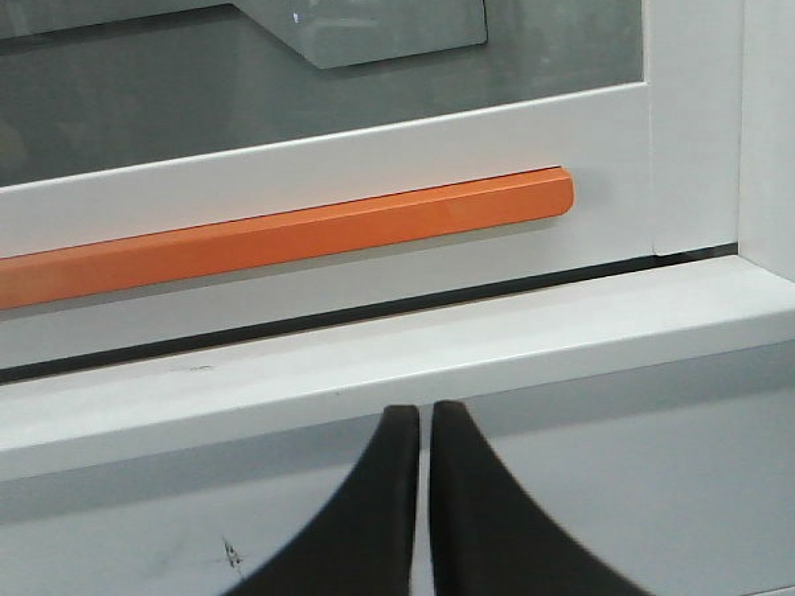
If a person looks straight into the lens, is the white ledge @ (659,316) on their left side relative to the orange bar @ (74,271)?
Yes.
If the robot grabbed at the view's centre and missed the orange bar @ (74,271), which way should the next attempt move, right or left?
Left.
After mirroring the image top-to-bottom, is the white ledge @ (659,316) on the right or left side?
Right.
